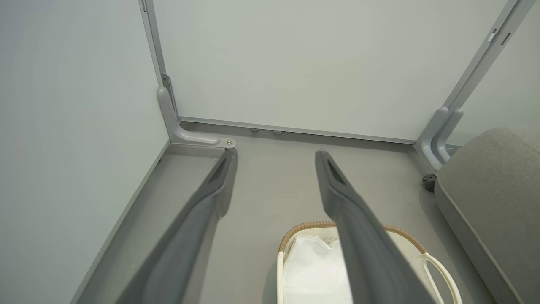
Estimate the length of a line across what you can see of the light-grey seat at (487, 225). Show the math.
True size ≈ 37.2 cm
Endpoints: (487, 131), (487, 286)
Size in pixels = 286 - 131 = 155 px
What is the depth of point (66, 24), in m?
0.273
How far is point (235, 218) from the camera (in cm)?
56.9
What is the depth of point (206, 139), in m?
0.670
